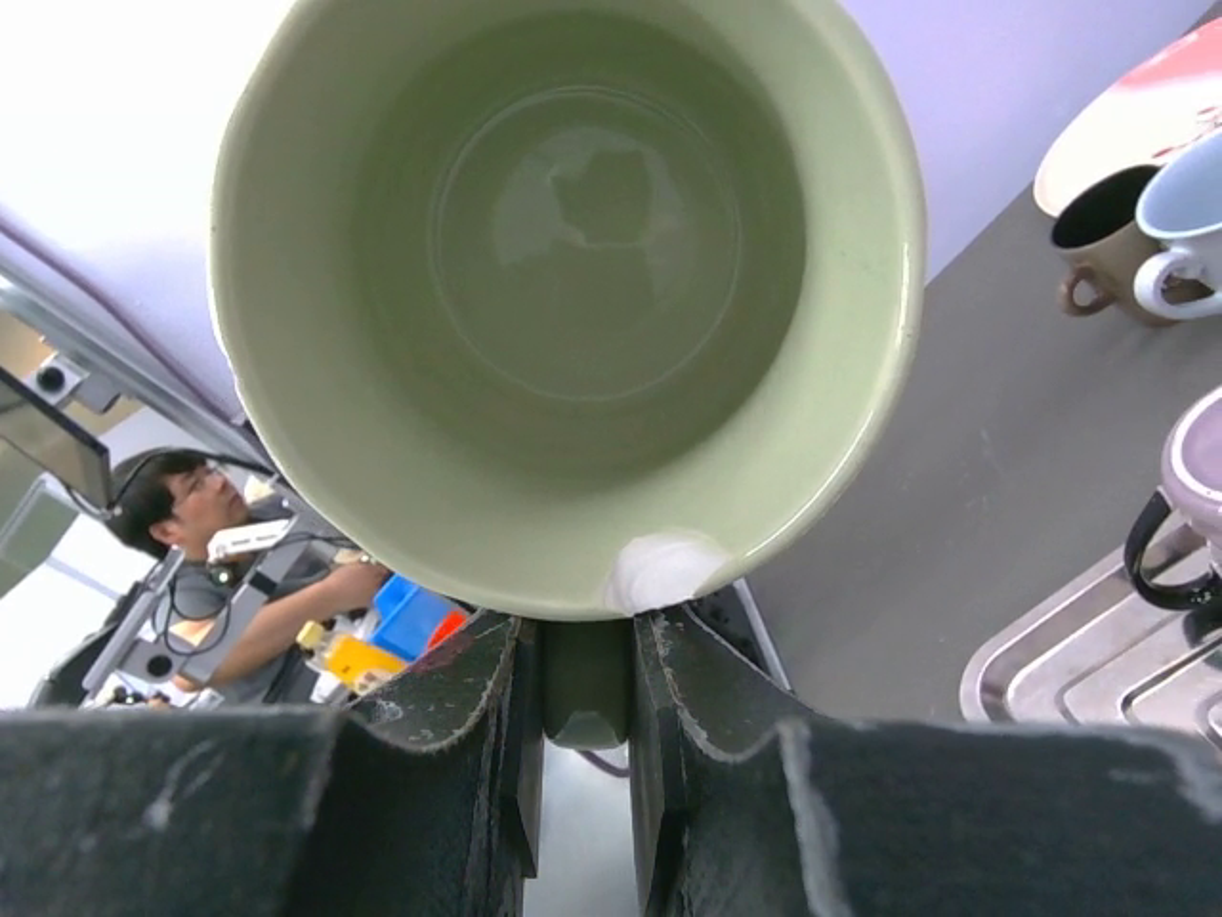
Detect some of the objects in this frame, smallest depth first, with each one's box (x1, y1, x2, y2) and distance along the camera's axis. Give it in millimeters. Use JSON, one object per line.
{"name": "purple mug", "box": [1125, 388, 1222, 611], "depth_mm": 310}
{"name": "metal tray", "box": [960, 520, 1222, 751], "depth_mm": 380}
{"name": "light blue mug", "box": [1134, 132, 1222, 321], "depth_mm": 405}
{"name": "brown mug", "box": [1050, 164, 1211, 327], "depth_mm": 472}
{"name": "red and white plate", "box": [1033, 19, 1222, 216], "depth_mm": 594}
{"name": "black monitor", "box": [0, 367, 113, 508], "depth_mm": 653}
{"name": "yellow plastic object", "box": [298, 623, 407, 695], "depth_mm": 945}
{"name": "blue plastic bin", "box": [370, 575, 460, 663], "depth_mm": 1017}

